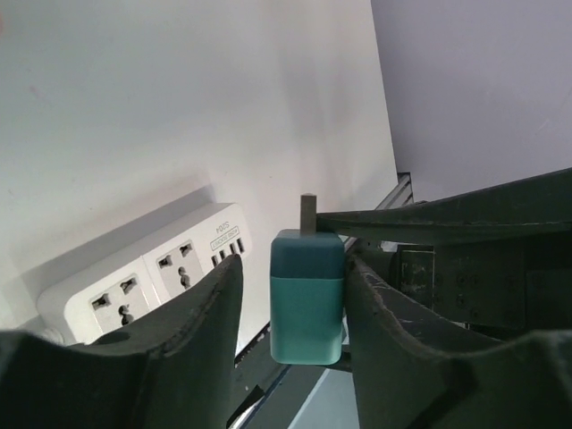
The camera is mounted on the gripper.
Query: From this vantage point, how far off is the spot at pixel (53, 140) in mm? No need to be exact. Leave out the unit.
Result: 235
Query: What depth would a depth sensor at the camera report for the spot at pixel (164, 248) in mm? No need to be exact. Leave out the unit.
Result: 265
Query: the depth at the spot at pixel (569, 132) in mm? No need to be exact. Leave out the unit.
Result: 604
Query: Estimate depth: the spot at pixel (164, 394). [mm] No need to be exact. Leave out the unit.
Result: 63
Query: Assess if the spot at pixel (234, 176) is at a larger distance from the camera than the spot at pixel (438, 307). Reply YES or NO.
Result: YES
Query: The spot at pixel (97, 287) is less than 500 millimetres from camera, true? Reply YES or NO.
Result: YES
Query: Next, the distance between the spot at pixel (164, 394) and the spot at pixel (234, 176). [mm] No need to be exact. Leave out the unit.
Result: 311
